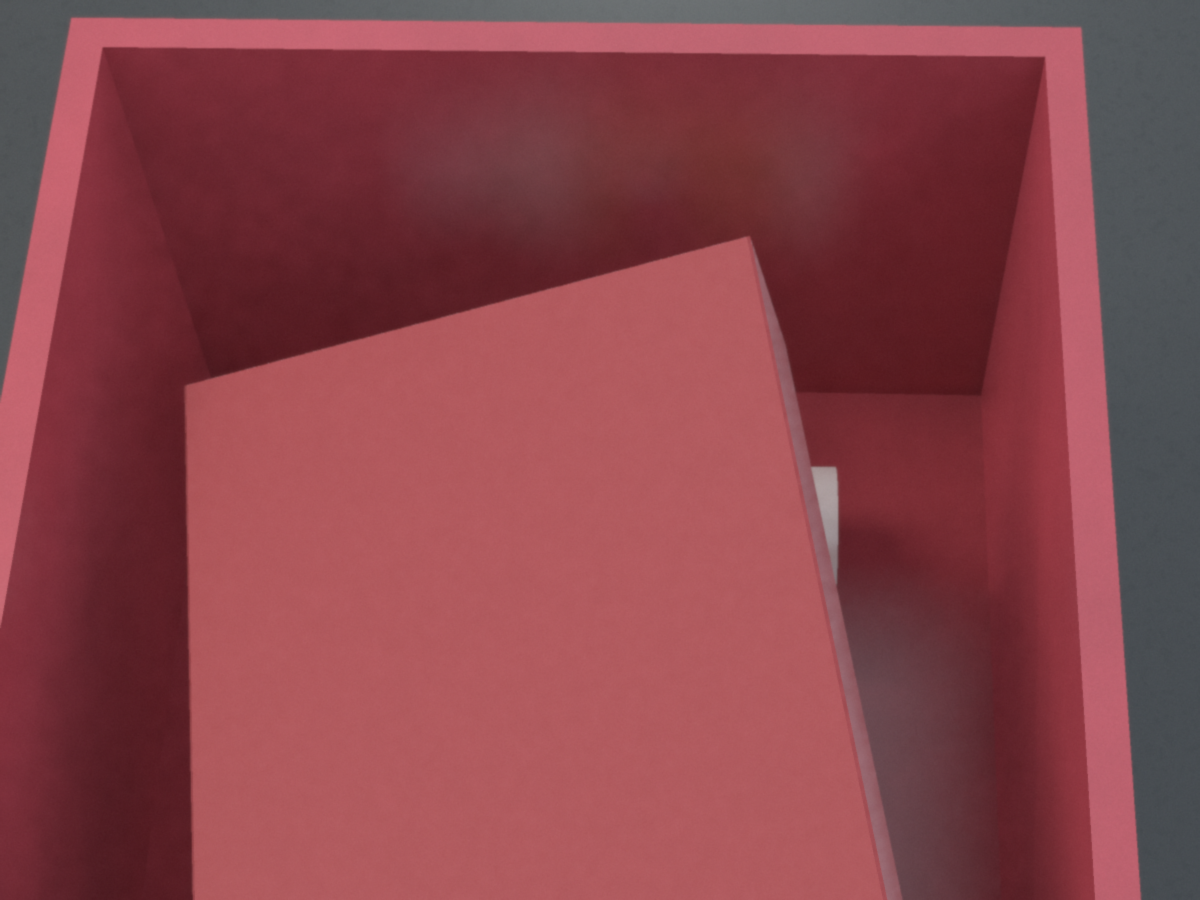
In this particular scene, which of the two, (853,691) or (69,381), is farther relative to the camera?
(69,381)

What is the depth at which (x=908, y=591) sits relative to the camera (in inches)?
29.33

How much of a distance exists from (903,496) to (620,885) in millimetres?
268

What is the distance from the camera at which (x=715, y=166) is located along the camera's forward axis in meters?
0.68

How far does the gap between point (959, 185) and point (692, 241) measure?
7.8 cm

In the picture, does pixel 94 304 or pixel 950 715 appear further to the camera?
pixel 950 715

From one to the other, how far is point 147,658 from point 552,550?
0.596ft

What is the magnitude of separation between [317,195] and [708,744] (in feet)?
0.77

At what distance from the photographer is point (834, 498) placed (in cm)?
70.8

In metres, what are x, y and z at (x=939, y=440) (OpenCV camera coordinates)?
(0.104, -0.003, 0.770)

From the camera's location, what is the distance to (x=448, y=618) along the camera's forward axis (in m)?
0.57

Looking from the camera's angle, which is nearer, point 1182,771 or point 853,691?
point 853,691

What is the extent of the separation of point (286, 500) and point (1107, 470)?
0.19 meters

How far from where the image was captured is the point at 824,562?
22.80 inches

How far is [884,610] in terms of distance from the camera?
29.22 inches

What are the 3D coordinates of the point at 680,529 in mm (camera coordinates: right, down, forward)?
(18, 18, 568)

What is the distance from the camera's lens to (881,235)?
70.4 cm

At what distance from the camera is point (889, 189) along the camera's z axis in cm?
68.5

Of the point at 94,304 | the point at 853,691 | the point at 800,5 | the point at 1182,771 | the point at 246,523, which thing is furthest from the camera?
the point at 800,5

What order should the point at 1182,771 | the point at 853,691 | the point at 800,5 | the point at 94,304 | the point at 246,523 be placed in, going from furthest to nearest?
the point at 800,5 > the point at 1182,771 > the point at 94,304 > the point at 246,523 > the point at 853,691

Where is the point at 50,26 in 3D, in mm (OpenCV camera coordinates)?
(-190, -147, 867)

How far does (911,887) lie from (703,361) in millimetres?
188

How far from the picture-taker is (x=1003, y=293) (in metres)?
0.72
